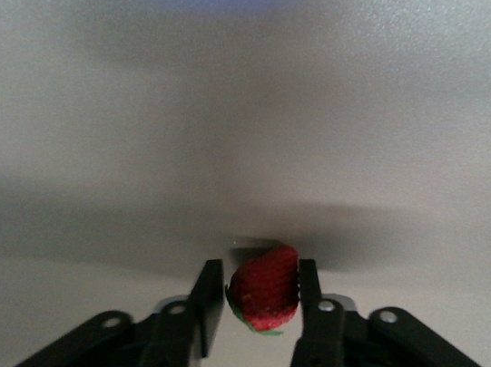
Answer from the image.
Let's figure out how wide the red strawberry is. Roughly is fine. Say it as you would aloud.

Twenty-nine millimetres.

